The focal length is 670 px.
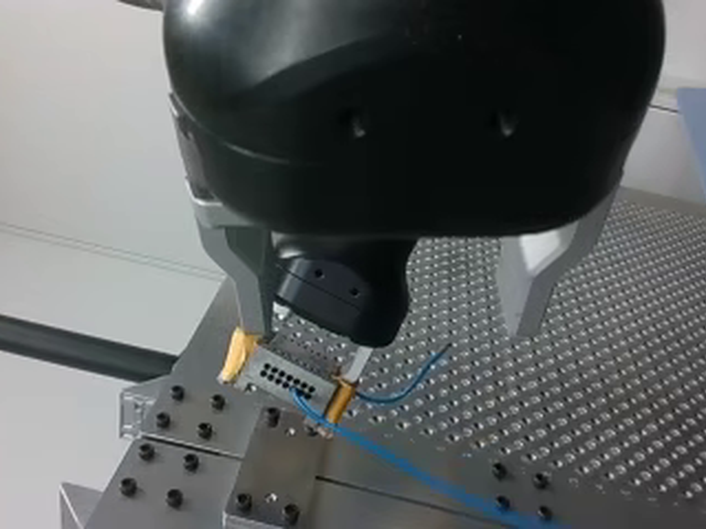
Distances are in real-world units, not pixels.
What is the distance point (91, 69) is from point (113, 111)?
10.3cm

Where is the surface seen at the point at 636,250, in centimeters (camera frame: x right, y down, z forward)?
(36.3, -1.8, 87.1)

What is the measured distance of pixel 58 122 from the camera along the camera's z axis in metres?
1.638

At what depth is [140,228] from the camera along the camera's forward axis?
1776mm

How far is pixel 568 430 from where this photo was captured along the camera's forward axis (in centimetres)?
54.3

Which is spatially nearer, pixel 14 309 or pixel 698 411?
pixel 698 411

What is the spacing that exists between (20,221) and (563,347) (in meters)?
1.612

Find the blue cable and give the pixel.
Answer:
(396, 463)

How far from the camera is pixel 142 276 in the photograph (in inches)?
70.09

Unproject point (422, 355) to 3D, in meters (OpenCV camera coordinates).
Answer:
(0.062, 0.081, 0.592)

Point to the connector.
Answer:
(290, 375)

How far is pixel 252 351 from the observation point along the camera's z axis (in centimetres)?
31.8

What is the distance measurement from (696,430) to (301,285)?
1.440ft

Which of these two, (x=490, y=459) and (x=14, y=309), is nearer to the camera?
(x=490, y=459)

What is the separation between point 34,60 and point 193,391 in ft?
4.445

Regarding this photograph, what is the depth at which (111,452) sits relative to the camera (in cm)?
130.8

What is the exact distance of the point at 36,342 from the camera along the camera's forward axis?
0.554m

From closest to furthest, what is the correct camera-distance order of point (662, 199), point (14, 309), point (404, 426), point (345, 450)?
point (345, 450) → point (404, 426) → point (662, 199) → point (14, 309)

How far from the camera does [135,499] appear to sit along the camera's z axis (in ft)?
1.339
